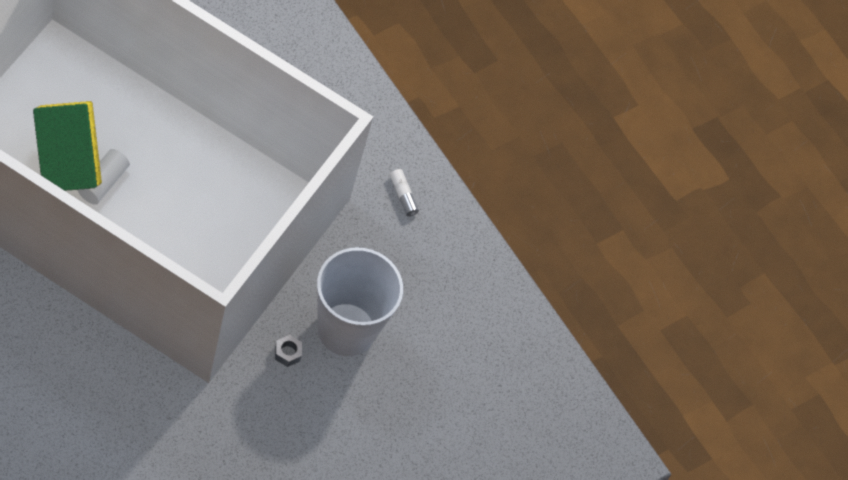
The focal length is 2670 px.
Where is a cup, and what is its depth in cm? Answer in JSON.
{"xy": [356, 299], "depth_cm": 269.9}
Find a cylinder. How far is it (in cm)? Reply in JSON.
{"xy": [109, 175], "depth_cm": 270.7}
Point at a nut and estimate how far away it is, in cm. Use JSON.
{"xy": [288, 343], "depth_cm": 267.3}
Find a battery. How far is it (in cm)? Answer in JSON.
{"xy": [404, 192], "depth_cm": 276.9}
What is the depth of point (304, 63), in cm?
284.0
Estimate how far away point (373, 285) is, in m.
2.671
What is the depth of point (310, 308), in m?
2.703
